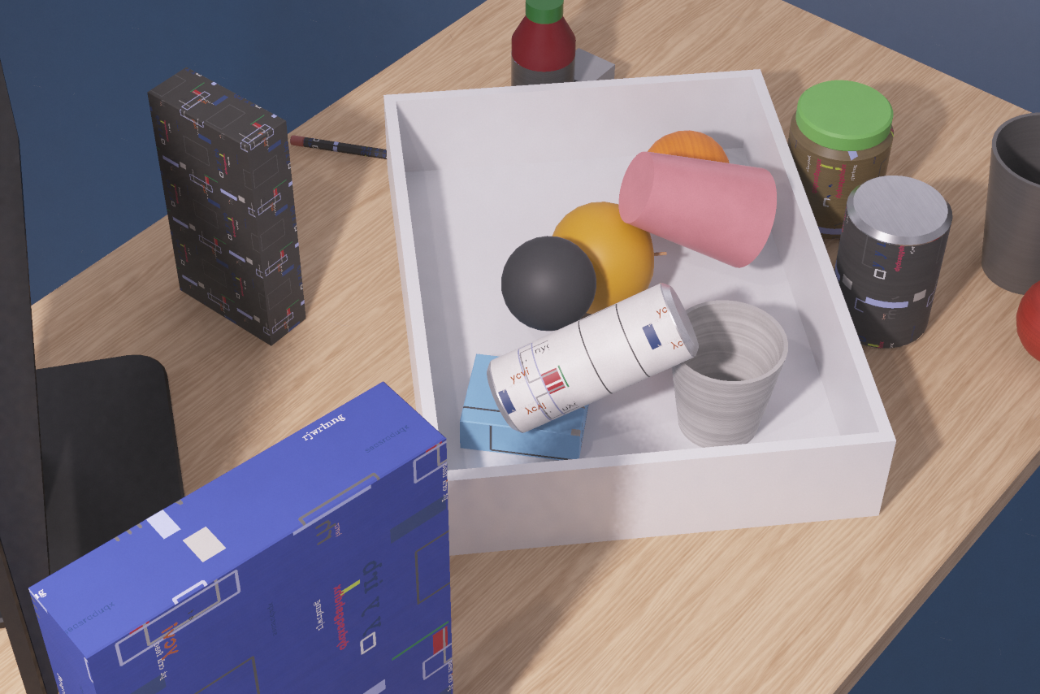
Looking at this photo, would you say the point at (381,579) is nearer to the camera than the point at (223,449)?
Yes.
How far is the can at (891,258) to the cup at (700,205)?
~14 centimeters.
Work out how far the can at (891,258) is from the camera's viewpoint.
~127 centimeters.
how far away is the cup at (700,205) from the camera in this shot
~128 centimeters.
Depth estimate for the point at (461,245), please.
~141 centimeters.
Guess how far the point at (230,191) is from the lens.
~124 centimeters.
